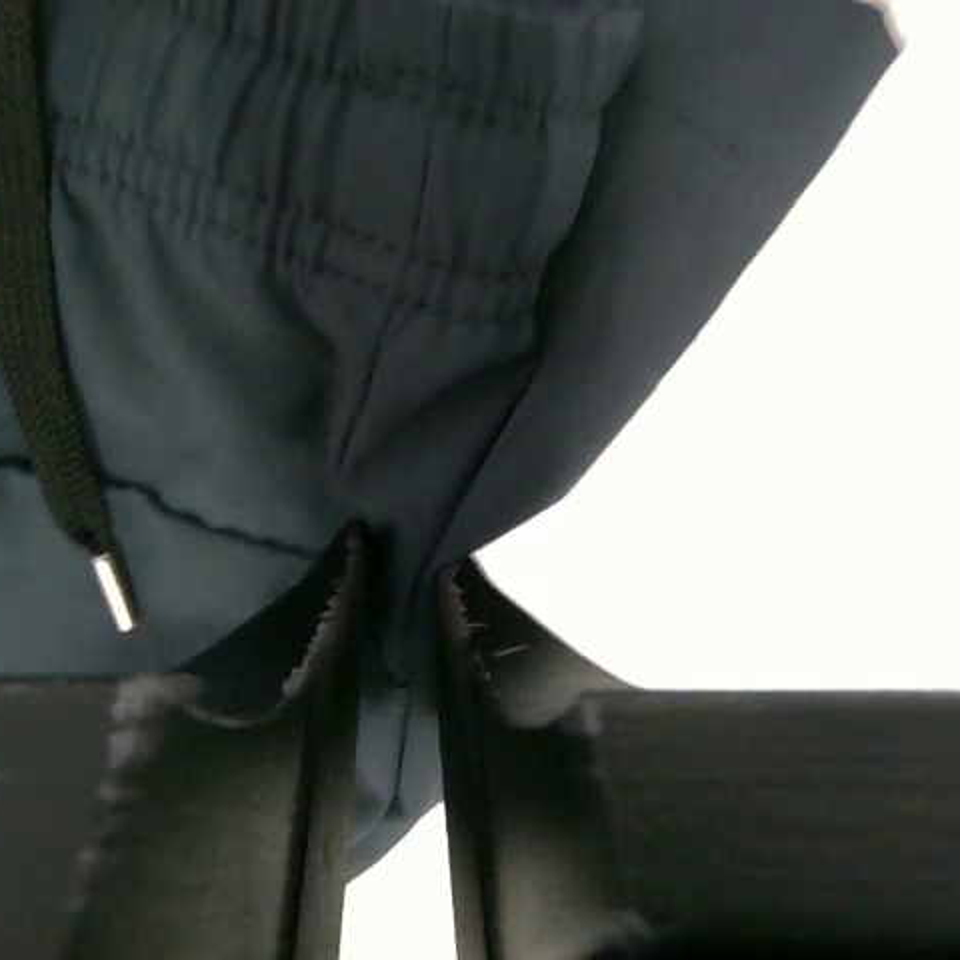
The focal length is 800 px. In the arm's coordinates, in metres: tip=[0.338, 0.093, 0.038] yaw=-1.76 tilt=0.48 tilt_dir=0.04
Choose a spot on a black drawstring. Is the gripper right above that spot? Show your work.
Black drawstring: pixel (13, 181)
Spot straight below the gripper: (386, 566)
Error right in the image: about -0.059 m
Error up in the image: about 0.068 m
Image right, in the arm's axes = (cos(yaw), sin(yaw)) = (cos(-1.76), sin(-1.76)) = (-0.188, -0.982)
Image up, in the arm's axes = (-sin(yaw), cos(yaw)) = (0.982, -0.188)
Move = error right * image right + error up * image up = -0.059 * (-0.188, -0.982) + 0.068 * (0.982, -0.188) = (0.078, 0.045) m
Goal = tip + move = (0.338, 0.093) + (0.078, 0.045) = (0.416, 0.138) m
Length of the move = sqrt(0.078^2 + 0.045^2) = 0.090 m
Lined up (within 0.02 m)? 0.090 >= 0.02, so no
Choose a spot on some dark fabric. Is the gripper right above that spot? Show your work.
Dark fabric: pixel (333, 315)
Spot straight below the gripper: (386, 566)
Error right in the image: about -0.007 m
Error up in the image: about 0.049 m
Image right, in the arm's axes = (cos(yaw), sin(yaw)) = (cos(-1.76), sin(-1.76)) = (-0.188, -0.982)
Image up, in the arm's axes = (-sin(yaw), cos(yaw)) = (0.982, -0.188)
Move = error right * image right + error up * image up = -0.007 * (-0.188, -0.982) + 0.049 * (0.982, -0.188) = (0.049, -0.002) m
Goal = tip + move = (0.338, 0.093) + (0.049, -0.002) = (0.387, 0.091) m
Length of the move = sqrt(0.049^2 + (-0.002)^2) = 0.049 m
Lined up (within 0.02 m)? 0.049 >= 0.02, so no
